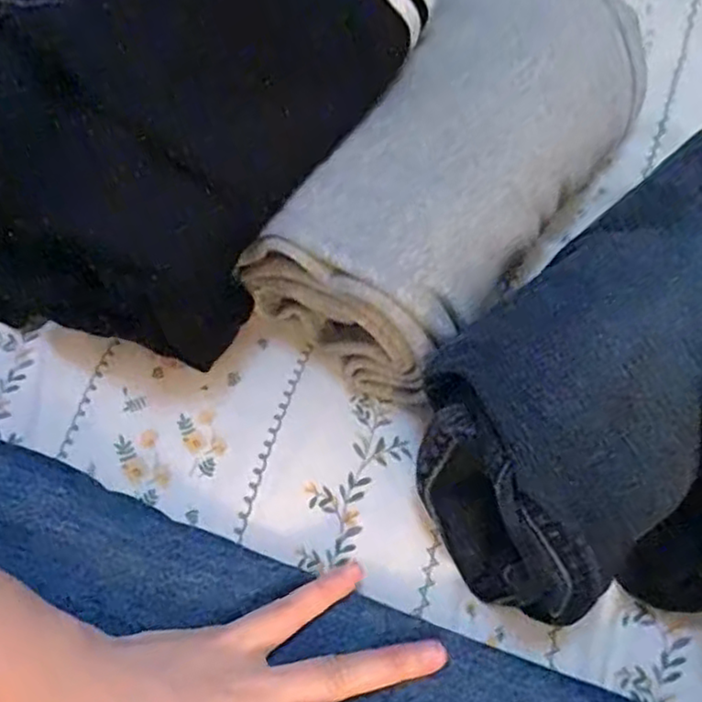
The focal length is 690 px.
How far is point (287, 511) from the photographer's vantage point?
32.3 centimetres

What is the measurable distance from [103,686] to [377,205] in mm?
233

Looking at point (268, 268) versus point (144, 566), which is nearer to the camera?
point (144, 566)

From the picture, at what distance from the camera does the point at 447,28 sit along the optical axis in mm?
404

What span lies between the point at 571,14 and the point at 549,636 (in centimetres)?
32.6

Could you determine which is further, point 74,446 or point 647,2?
point 647,2

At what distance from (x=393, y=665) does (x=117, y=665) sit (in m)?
0.111

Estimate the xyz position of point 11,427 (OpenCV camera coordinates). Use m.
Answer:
(-0.176, 0.041, 0.343)

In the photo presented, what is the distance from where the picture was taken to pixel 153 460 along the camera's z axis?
33.5cm

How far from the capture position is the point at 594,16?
0.412 m

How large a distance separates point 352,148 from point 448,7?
0.124 metres

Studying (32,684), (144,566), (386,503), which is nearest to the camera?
(32,684)

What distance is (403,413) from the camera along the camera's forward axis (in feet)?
1.164

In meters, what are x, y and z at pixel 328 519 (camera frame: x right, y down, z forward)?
(-0.012, 0.082, 0.322)

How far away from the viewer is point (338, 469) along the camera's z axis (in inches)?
13.21

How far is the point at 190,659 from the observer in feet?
0.849

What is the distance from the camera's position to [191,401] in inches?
13.85

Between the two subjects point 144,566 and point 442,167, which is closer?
point 144,566

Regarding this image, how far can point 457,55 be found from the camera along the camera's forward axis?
0.388 metres

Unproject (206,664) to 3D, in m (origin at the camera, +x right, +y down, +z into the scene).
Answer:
(-0.059, 0.127, 0.259)

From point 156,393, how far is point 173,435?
2.7 centimetres

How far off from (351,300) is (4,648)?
204mm

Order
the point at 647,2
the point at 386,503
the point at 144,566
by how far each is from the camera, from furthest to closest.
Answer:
the point at 647,2 → the point at 386,503 → the point at 144,566
